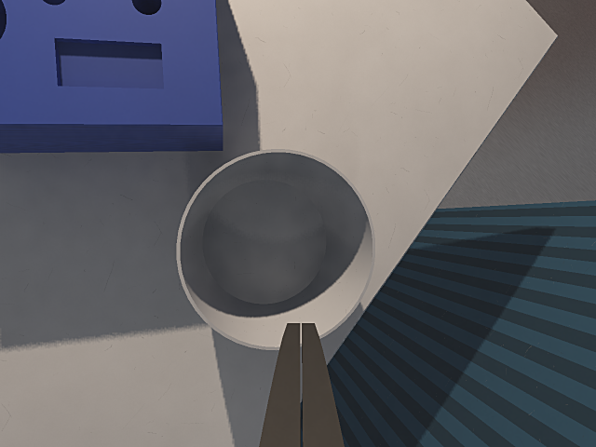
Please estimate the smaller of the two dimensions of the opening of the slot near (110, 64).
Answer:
2.3 centimetres
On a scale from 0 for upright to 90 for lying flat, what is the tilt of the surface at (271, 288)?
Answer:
90 degrees
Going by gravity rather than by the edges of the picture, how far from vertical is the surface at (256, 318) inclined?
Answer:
8 degrees
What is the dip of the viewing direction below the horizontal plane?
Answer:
78 degrees
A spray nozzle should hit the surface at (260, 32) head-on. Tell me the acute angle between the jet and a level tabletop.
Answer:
90 degrees
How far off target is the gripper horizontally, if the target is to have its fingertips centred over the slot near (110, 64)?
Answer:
15.2 centimetres
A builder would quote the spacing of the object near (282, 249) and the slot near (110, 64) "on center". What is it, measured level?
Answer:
12.8 centimetres
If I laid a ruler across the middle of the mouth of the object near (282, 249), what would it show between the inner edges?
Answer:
10.6 centimetres
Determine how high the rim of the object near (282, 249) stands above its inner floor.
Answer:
6.8 centimetres
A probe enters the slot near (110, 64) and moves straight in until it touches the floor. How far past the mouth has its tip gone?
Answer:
0.4 centimetres
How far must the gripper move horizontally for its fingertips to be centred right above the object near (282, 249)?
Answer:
3.2 centimetres
